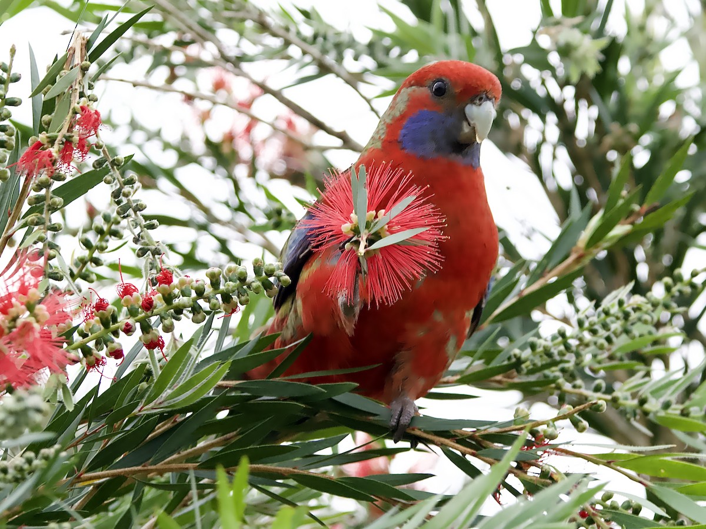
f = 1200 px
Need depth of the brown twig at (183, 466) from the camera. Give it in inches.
22.9 in.

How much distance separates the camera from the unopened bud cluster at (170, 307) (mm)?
The camera is 506 mm from the unopened bud cluster at (170, 307).

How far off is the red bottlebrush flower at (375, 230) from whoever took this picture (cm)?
Somewhere near 54.7 cm.

